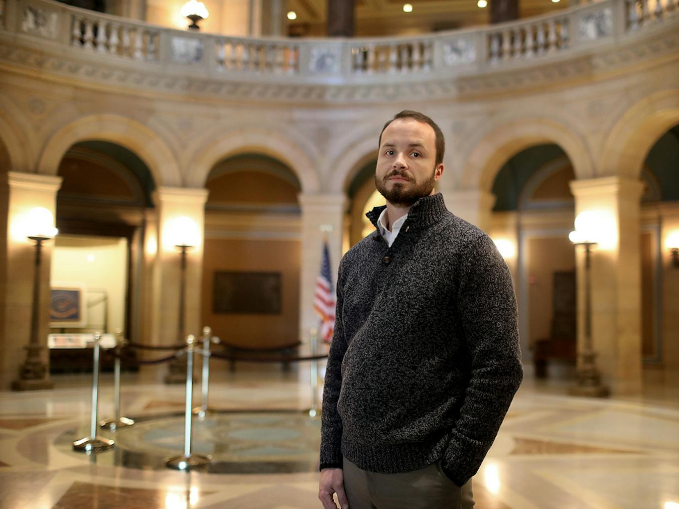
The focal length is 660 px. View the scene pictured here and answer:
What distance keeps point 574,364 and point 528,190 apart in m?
4.52

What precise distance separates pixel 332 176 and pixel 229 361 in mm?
5788

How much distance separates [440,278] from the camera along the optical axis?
2.03 m

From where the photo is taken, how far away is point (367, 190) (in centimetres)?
1759

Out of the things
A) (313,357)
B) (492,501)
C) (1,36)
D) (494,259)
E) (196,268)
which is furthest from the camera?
(196,268)

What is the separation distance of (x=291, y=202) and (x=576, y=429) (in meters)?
10.6

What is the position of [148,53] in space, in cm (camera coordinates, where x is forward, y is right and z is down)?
(1345, -386, -407)

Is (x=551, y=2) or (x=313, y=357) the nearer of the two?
(x=313, y=357)

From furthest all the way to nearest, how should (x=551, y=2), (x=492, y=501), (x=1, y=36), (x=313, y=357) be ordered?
1. (x=551, y=2)
2. (x=1, y=36)
3. (x=313, y=357)
4. (x=492, y=501)

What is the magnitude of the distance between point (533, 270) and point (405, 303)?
15691mm

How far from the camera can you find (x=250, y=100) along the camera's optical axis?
1380 centimetres

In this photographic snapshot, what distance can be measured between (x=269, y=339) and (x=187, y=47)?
24.6ft

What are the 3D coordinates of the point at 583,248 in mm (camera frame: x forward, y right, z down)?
(12027, 4431, -113)

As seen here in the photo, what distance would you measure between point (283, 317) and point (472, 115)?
23.6 ft

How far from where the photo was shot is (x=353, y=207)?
57.3 feet

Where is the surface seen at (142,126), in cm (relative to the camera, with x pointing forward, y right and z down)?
(1322, -392, -254)

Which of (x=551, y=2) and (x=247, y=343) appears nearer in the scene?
(x=247, y=343)

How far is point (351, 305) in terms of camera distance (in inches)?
90.3

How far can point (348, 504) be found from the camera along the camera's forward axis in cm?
222

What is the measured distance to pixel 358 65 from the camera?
14.1 metres

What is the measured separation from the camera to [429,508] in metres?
1.98

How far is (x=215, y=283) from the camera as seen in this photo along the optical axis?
17083 millimetres
